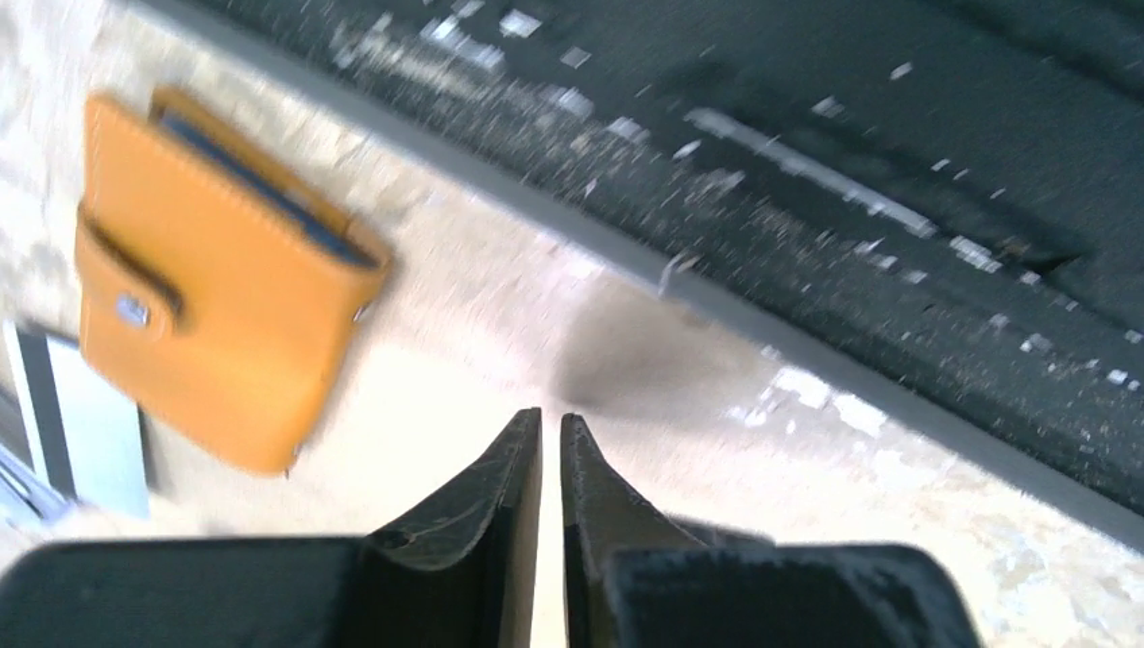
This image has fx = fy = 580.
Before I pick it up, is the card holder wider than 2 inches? yes
